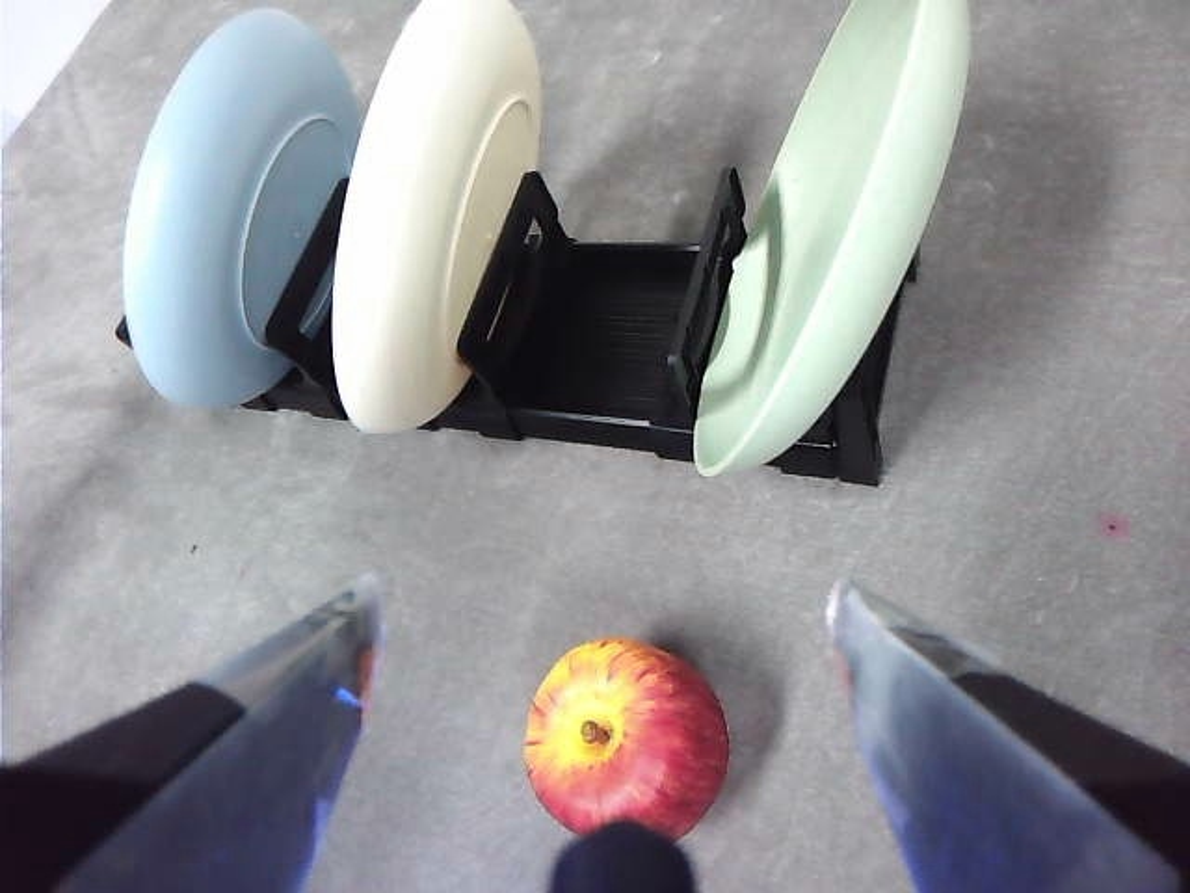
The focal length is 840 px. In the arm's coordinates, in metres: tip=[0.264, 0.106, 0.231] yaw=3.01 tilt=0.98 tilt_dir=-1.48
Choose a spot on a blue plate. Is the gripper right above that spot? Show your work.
Blue plate: at (222, 205)
Spot straight below the gripper: (785, 821)
Error right in the image ≈ -0.192 m
Error up in the image ≈ 0.223 m
Image right, in the arm's axes = (cos(yaw), sin(yaw)) = (cos(3.01), sin(3.01)) = (-0.991, 0.131)
Image up, in the arm's axes = (-sin(yaw), cos(yaw)) = (-0.131, -0.991)
Move = error right × image right + error up × image up = -0.192 × (-0.991, 0.131) + 0.223 × (-0.131, -0.991) = (0.161, -0.246) m
Goal = tip + move = (0.264, 0.106) + (0.161, -0.246) = (0.425, -0.140) m
Distance to move = √(0.161² + (-0.246)²) = 0.294 m
Lined up (within 0.02 m)? 0.294 ≥ 0.02, so no
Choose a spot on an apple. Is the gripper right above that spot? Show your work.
Apple: at (629, 737)
Spot straight below the gripper: (785, 821)
Error right in the image ≈ -0.042 m
Error up in the image ≈ 0.018 m
Image right, in the arm's axes = (cos(yaw), sin(yaw)) = (cos(3.01), sin(3.01)) = (-0.991, 0.131)
Image up, in the arm's axes = (-sin(yaw), cos(yaw)) = (-0.131, -0.991)
Move = error right × image right + error up × image up = -0.042 × (-0.991, 0.131) + 0.018 × (-0.131, -0.991) = (0.039, -0.023) m
Goal = tip + move = (0.264, 0.106) + (0.039, -0.023) = (0.303, 0.083) m
Distance to move = √(0.039² + (-0.023)²) = 0.045 m
Lined up (within 0.02 m)? 0.045 ≥ 0.02, so no
